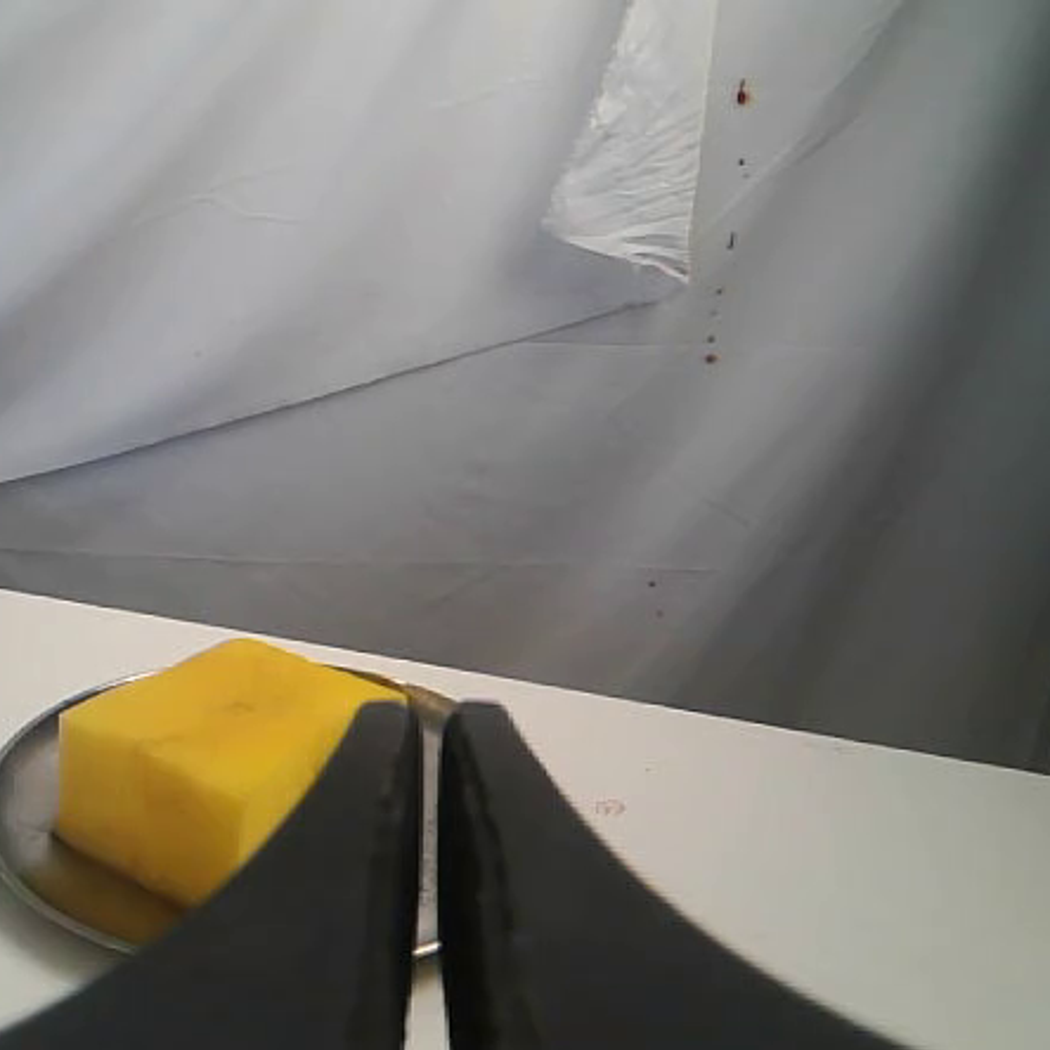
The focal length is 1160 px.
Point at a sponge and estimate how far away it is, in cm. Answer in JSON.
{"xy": [190, 757], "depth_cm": 46.5}
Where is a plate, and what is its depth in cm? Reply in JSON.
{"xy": [83, 897], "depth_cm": 46.6}
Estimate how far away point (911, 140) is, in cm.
111.9
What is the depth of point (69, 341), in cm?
123.3
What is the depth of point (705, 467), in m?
1.22
